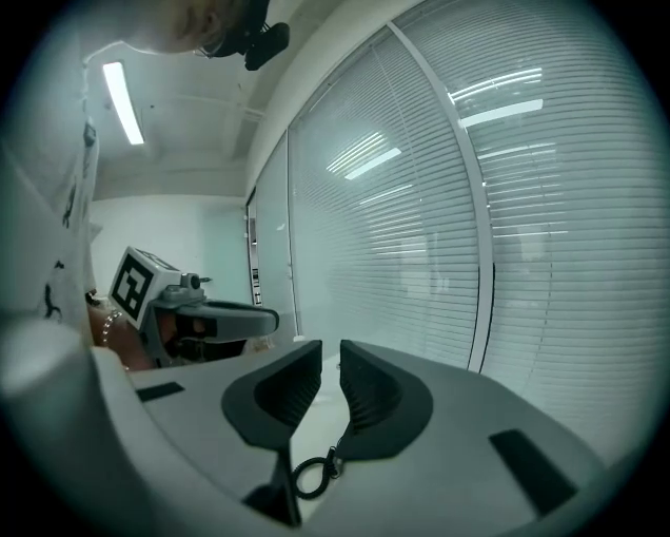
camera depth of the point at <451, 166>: 13.2 inches
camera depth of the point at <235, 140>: 80.8 inches
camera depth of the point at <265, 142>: 60.4 inches
